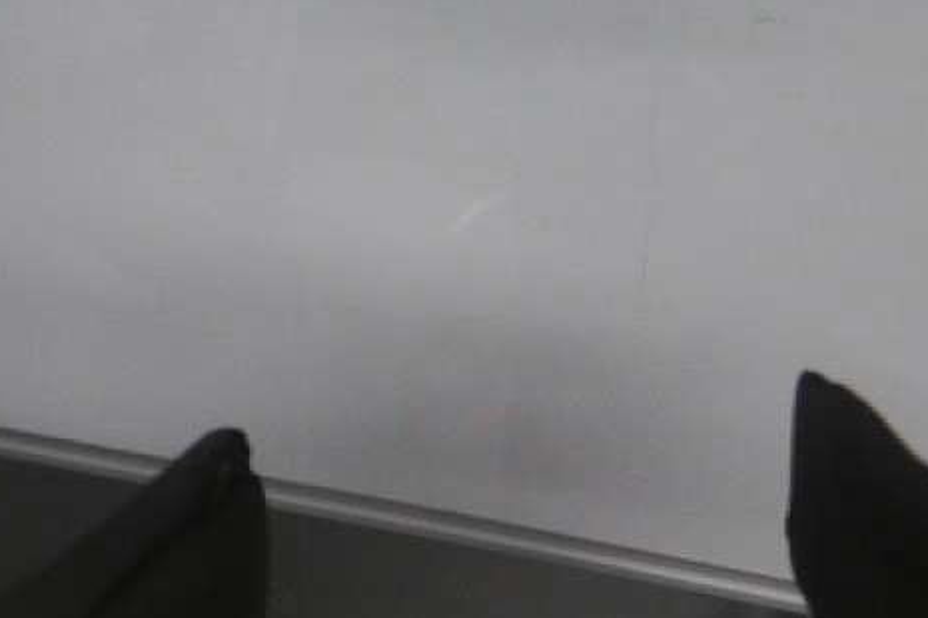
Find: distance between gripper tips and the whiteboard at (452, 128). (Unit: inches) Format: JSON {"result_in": 8.3}
